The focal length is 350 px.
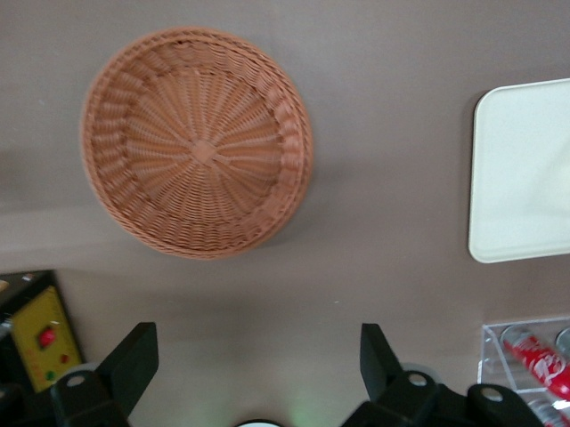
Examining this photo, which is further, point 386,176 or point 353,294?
point 353,294

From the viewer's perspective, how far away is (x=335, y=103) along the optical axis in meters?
0.478

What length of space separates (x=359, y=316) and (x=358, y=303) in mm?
24

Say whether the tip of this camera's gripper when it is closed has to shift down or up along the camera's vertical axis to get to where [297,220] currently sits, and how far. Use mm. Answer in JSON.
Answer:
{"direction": "up", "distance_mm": 49}

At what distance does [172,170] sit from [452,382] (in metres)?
0.616

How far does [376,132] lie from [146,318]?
473 millimetres

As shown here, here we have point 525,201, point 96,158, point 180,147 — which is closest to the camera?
point 96,158

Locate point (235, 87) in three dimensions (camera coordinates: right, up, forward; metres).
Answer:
(-0.069, 0.174, 0.459)

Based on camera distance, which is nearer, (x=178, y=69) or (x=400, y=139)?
(x=178, y=69)

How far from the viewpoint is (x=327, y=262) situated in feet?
1.814

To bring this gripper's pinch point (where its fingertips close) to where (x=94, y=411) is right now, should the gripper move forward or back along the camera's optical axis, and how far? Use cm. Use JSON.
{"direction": "back", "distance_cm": 7.5}

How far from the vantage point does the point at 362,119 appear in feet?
1.593

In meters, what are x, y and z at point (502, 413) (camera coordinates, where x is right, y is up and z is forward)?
(0.056, -0.050, 0.089)

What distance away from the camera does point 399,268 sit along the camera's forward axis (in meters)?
0.558

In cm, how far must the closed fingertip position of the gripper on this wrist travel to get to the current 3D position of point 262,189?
35.1

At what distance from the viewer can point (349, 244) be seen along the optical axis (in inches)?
21.42

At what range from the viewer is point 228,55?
424 millimetres

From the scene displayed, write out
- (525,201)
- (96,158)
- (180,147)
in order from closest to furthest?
(96,158) → (180,147) → (525,201)

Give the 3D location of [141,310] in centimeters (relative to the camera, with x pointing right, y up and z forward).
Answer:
(-24.3, -15.3, 57.3)

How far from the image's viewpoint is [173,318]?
57.9 centimetres

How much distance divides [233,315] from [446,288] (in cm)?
35.8

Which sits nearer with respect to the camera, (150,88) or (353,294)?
(150,88)

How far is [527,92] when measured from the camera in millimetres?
476

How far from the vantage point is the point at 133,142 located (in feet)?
1.567

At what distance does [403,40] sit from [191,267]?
0.449 meters

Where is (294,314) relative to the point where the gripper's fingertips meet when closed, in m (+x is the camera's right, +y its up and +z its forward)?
(0.024, -0.110, 0.418)

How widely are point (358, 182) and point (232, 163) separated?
0.187 meters
